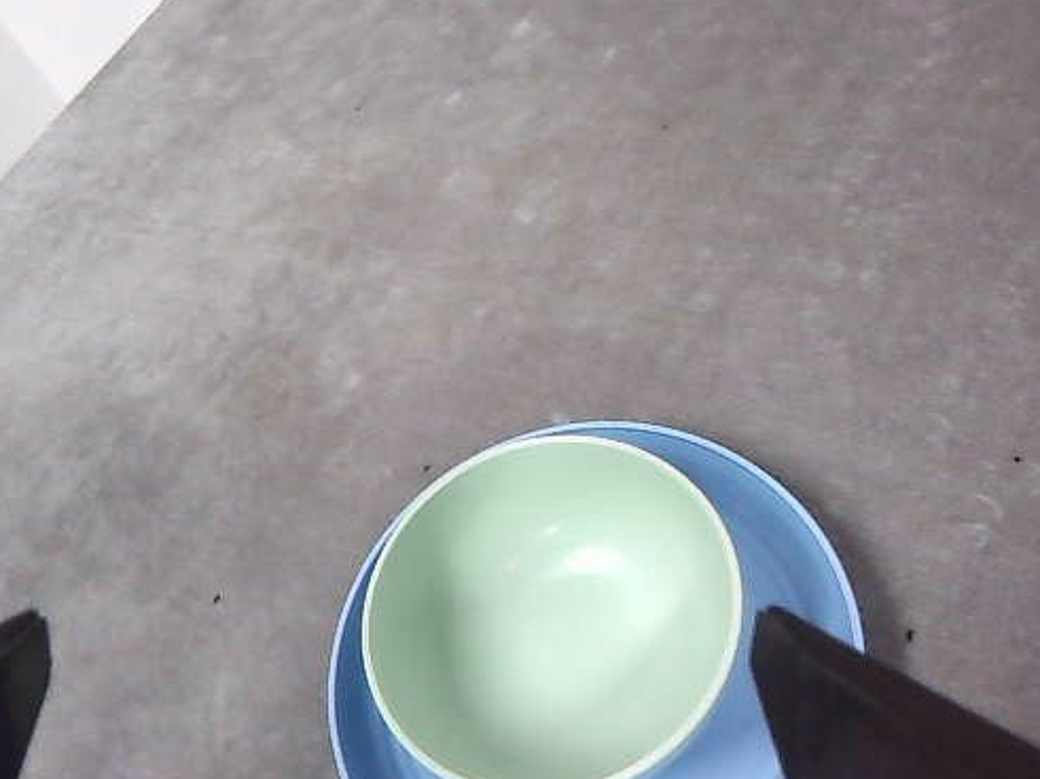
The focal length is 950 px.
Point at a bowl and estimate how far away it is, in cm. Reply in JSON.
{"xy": [556, 593], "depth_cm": 39.2}
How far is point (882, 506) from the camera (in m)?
0.365
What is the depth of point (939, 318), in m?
0.398
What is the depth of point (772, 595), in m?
0.359
